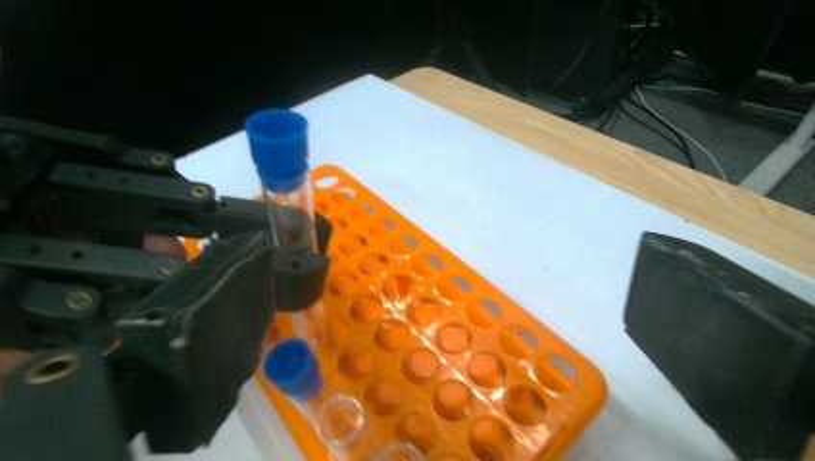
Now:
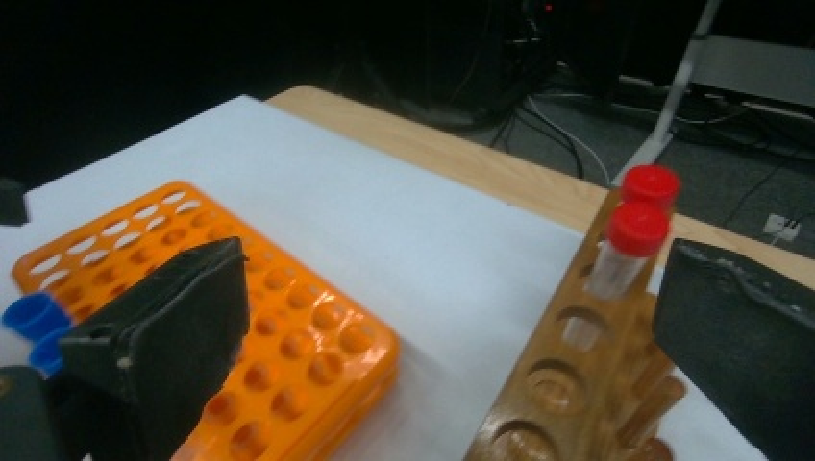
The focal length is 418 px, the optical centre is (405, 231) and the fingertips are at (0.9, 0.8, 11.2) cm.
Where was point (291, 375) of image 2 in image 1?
[484, 406]
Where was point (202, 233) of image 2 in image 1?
[363, 225]
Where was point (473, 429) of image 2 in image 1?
out of view
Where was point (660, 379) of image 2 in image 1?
out of view
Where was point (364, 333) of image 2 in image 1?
[563, 366]
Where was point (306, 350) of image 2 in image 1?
[498, 378]
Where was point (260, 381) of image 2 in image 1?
[451, 408]
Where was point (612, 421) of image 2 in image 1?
out of view
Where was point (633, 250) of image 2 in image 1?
out of view
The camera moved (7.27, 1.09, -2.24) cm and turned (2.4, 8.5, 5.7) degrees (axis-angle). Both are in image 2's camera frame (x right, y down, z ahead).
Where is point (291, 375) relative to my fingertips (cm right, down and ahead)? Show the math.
Match in image 1: (484, 406)
Lens distortion: small
Without the rotation = (484, 406) rotated by (-2.4, -8.5, -5.7) degrees = (440, 418)
Parallax in x = 440 - 291 = 149 px
Pixels from centre = 440 - 405 = 35 px
Depth = (focal length · move right - pixels from centre · move ahead) / parallax = (418 · 7.27 - 35 · (-2.24)) / 149 = (3038.86 - (-78.4)) / 149 = 3117.26 / 149 = 20.9 cm
Right of the camera = (x - centre x) · depth / focal length = (291 - 405) · 20.9 / 418 = -5.7 cm
Down from the camera = (y - centre y) · depth / focal length = (375 - 231) · 20.9 / 418 = 7.2 cm
Offset = (right, down, depth) - fingertips = (-5.7, 7.2, 20.9) - (0.9, 0.8, 11.2) = (-6.6, 6.4, 9.7) cm
Between the fingers? no
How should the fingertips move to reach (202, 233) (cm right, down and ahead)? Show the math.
Match in image 1: (363, 225)
Lens distortion: small
Without the rotation = (363, 225) rotated by (-2.4, -8.5, -5.7) degrees = (299, 250)
Parallax in x = 299 - 202 = 97 px
Pixels from centre = 299 - 405 = -106 px
Depth = (focal length · move right - pixels from centre · move ahead) / parallax = (418 · 7.27 - (-106) · (-2.24)) / 97 = (3038.86 - 237.44) / 97 = 2801.42 / 97 = 28.9 cm
Right of the camera = (x - centre x) · depth / focal length = (202 - 405) · 28.9 / 418 = -14.0 cm
Down from the camera = (y - centre y) · depth / focal length = (233 - 231) · 28.9 / 418 = 0.1 cm
Offset = (right, down, depth) - fingertips = (-14.0, 0.1, 28.9) - (0.9, 0.8, 11.2) = (-14.9, -0.7, 17.7) cm
Between the fingers? no
